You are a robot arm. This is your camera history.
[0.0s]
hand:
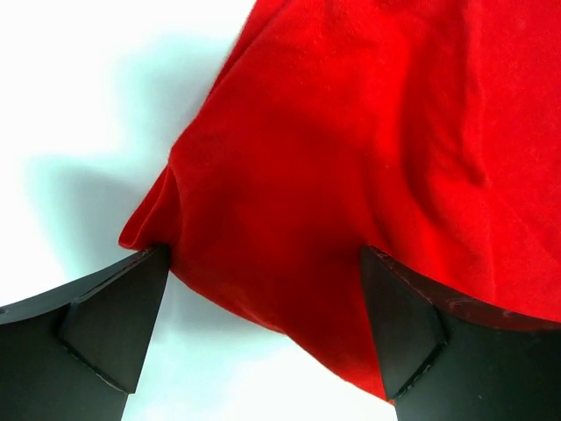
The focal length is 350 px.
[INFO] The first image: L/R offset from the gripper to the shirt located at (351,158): right by 1.4 inches
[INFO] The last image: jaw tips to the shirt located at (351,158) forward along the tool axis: 0.7 inches
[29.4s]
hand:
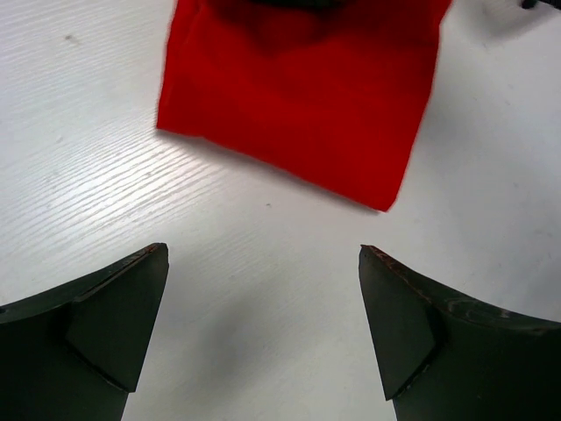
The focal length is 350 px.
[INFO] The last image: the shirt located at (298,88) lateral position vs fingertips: right by 1.0 inches
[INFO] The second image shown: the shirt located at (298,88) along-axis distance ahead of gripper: 6.9 inches
